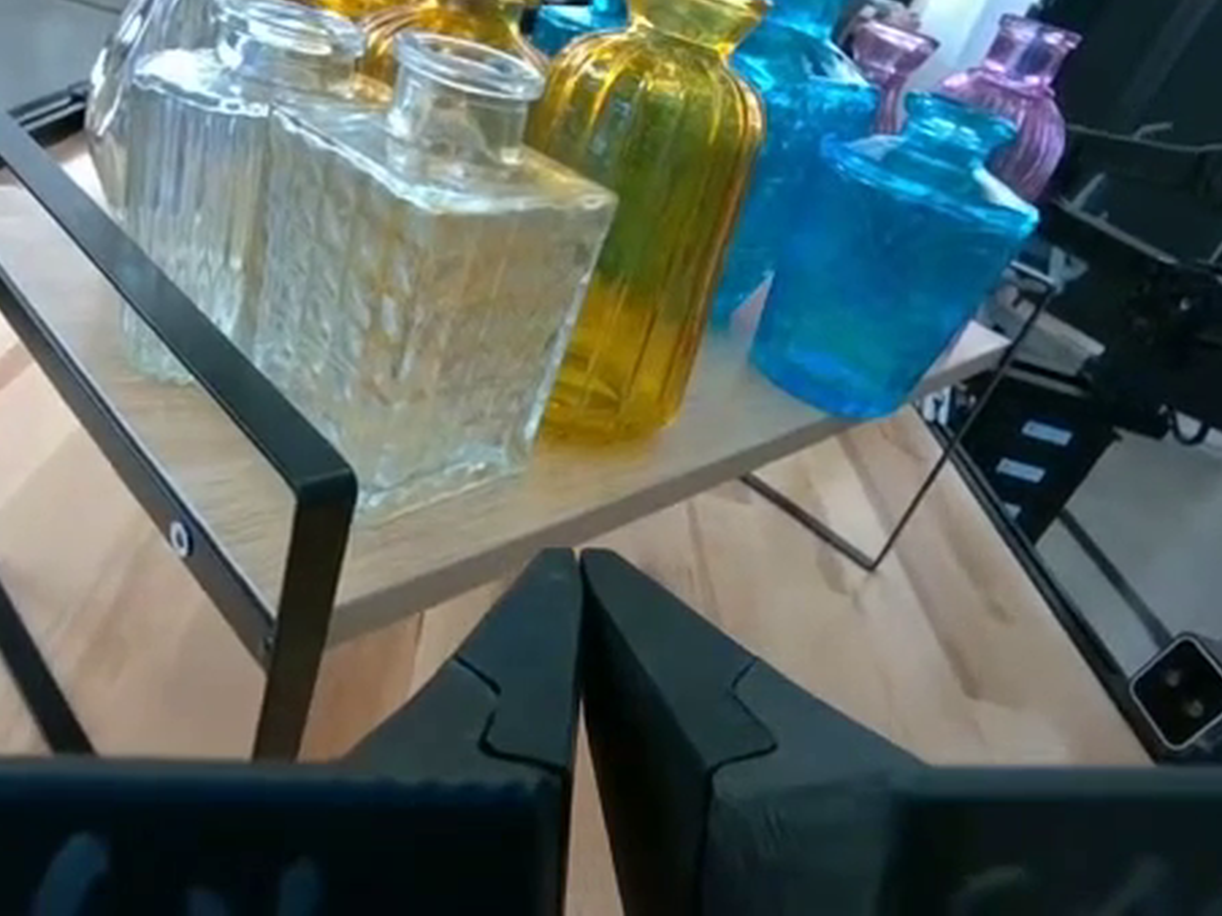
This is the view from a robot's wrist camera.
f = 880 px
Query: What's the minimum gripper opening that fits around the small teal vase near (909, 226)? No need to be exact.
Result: 6 cm.
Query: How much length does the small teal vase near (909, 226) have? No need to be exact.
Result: 10 cm.
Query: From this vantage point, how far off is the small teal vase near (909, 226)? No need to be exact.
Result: 26 cm.
